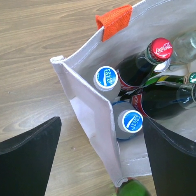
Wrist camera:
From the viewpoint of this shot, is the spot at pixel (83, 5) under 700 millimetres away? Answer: Yes
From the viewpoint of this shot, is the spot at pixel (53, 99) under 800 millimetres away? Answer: Yes
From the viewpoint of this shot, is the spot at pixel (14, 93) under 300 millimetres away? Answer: No
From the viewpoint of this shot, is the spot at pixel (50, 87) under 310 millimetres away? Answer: No
